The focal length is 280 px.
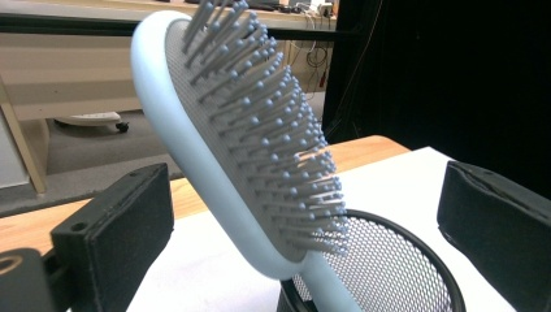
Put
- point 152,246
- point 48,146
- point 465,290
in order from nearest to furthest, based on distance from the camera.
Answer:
1. point 152,246
2. point 465,290
3. point 48,146

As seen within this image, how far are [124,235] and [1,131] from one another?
1.315 metres

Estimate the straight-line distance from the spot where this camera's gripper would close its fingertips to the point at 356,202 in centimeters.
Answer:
25.5

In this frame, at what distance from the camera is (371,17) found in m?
1.179

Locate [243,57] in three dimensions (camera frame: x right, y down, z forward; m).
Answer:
(-0.009, -0.026, 0.076)

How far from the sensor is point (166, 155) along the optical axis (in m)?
1.507

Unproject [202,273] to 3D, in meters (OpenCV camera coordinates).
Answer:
(-0.063, 0.099, 0.238)

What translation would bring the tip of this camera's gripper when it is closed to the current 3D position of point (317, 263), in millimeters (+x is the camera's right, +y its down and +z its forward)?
(10, 44, 22)

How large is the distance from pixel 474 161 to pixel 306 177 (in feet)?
4.277

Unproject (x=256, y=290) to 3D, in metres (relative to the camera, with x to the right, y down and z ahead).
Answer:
(-0.016, 0.110, 0.230)

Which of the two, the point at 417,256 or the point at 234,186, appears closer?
the point at 234,186

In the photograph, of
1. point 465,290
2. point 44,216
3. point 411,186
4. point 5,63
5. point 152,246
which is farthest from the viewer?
point 5,63

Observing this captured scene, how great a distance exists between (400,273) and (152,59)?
170 mm

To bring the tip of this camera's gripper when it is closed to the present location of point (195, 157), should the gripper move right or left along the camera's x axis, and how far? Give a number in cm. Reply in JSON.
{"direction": "left", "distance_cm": 3.4}

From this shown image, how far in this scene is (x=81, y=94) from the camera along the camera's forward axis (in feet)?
3.586

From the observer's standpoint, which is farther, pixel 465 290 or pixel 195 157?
pixel 465 290

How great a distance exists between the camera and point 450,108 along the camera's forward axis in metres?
1.190

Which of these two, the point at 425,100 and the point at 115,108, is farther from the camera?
the point at 425,100

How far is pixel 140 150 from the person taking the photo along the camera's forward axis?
152.8 cm

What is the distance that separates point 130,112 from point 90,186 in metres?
0.807

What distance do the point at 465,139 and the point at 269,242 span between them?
1314 millimetres

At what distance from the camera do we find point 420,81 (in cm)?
129.8

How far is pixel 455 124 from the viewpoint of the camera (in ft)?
3.879

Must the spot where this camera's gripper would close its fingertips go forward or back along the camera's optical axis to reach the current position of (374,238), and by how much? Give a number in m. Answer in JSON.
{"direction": "forward", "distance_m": 0.060}

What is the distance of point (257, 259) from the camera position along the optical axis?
4.01 inches

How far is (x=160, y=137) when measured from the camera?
3.39 inches

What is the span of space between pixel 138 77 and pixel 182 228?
22.7cm
